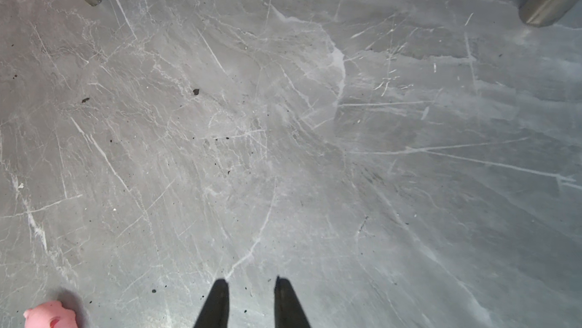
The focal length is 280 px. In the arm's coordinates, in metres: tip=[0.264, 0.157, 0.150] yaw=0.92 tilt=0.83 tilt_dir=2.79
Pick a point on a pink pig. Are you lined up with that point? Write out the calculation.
Pink pig: pixel (50, 326)
Spot straight below the gripper: (301, 255)
Offset right in the picture ≈ -0.210 m
Offset up in the picture ≈ -0.053 m
Picture right, in the arm's axes = (cos(yaw), sin(yaw)) = (cos(0.92), sin(0.92)) = (0.606, 0.796)
Picture up, in the arm's axes = (-sin(yaw), cos(yaw)) = (-0.796, 0.606)
Move = offset right · picture right + offset up · picture up = -0.210 · (0.606, 0.796) + (-0.053) · (-0.796, 0.606) = (-0.085, -0.199) m
Target = tip + move = (0.264, 0.157) + (-0.085, -0.199) = (0.179, -0.042) m
Length of the move = √((-0.085)² + (-0.199)²) = 0.216 m
Lined up (within 0.02 m)? 0.216 ≥ 0.02, so no
